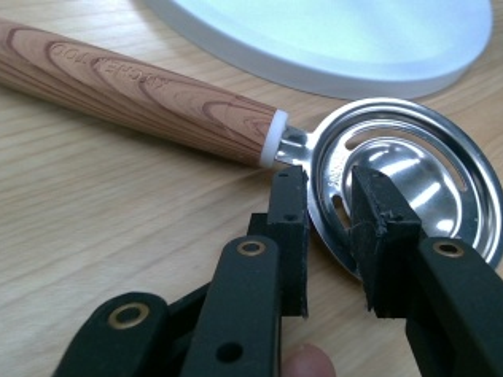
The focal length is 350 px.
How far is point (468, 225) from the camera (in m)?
0.11
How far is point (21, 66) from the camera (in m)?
0.10
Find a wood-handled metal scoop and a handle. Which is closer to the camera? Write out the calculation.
Wood-handled metal scoop: pixel (382, 134), depth ≈ 12.0 cm
Handle: pixel (93, 80), depth ≈ 9.9 cm
Depths: 9.9 < 12.0
Closer to the camera: handle
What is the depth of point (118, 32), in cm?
13.2
